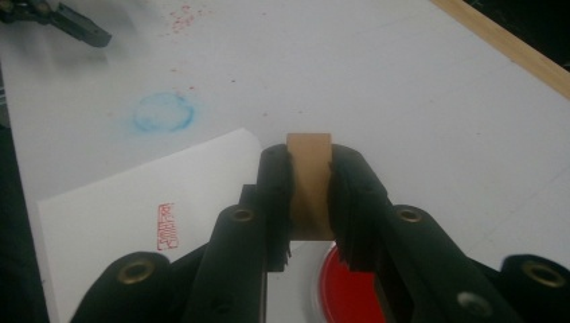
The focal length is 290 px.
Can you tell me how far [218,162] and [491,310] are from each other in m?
0.199

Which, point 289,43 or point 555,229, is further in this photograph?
point 289,43

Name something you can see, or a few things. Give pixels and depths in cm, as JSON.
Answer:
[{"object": "stamp", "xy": [309, 182], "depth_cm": 10.1}, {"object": "sheet", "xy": [133, 222], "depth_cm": 19.3}]

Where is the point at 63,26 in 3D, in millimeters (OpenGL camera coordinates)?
(-183, 112, -241)

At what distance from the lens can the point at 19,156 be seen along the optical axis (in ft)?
0.687

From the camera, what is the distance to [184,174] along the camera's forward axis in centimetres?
21.6

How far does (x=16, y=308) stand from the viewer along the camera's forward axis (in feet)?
0.539

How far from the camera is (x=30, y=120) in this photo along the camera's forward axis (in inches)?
8.94

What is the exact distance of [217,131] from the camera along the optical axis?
0.794 ft

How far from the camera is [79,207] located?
195mm

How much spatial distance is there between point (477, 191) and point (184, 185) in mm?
234

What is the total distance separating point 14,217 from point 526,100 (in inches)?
18.55

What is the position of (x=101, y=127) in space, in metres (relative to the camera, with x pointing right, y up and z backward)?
(-0.146, 0.027, -0.231)

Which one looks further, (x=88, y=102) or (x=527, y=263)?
(x=88, y=102)

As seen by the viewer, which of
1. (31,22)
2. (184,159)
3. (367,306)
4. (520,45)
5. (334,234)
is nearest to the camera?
(334,234)

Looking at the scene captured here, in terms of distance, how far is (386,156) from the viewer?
248 mm

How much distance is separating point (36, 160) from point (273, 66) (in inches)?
8.27

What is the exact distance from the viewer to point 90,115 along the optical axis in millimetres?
236
